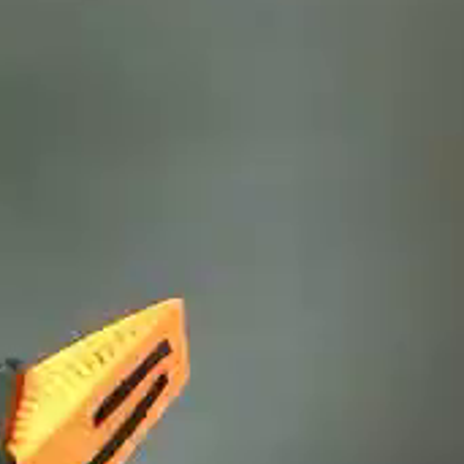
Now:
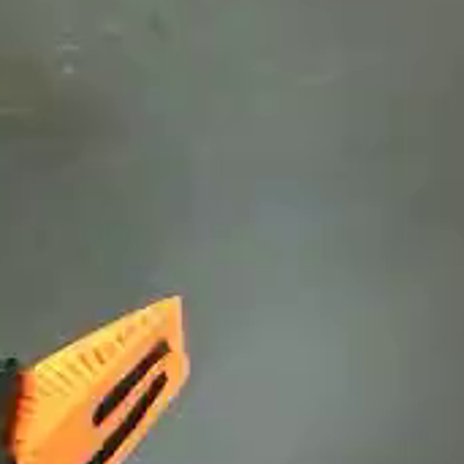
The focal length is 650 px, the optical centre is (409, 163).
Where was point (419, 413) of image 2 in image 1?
[398, 323]
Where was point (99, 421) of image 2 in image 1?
on the gripper
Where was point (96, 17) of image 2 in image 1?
out of view
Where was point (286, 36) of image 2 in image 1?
out of view
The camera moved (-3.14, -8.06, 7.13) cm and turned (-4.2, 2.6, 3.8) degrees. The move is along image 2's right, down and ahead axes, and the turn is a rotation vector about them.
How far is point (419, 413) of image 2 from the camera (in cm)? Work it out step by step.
Same point in image 1: (398, 323)
Lens distortion: small
Without the rotation = (398, 323) rotated by (4.2, -2.6, -3.8) degrees = (378, 275)
Shift in y = 275 - 413 = -138 px
Pixels from centre = 275 - 163 = 112 px
Depth = (focal length × move down - pixels from centre × move ahead) / shift = (650 × (-8.06) - 112 × 7.13) / (-138) = (-5239 - 798.56) / (-138) = -6037.56 / (-138) = 43.8 cm
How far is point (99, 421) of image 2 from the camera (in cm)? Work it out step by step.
Same point in image 1: it moves with the camera, so can't triangulate
Depth ≈ 14.5 cm
